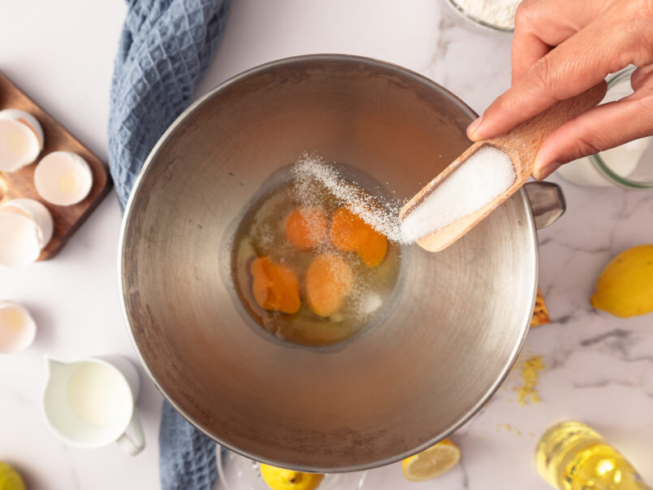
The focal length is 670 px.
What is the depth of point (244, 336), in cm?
46.1
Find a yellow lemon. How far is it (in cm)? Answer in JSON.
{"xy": [641, 280], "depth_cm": 44.8}
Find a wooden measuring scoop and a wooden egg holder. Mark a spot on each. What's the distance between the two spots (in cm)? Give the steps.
Wooden measuring scoop: pixel (517, 153), depth: about 36.1 cm
Wooden egg holder: pixel (17, 183), depth: about 48.3 cm
Offset across the image: about 31.8 cm
Depth offset = 48.3 - 36.1 = 12.2 cm
Straight-line distance = sqrt(offset across the image^2 + depth offset^2) = sqrt(31.8^2 + 12.2^2) = 34.1 cm
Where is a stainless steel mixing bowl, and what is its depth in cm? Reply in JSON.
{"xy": [366, 371], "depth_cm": 45.2}
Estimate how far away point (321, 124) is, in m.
0.446
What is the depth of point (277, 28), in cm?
47.5
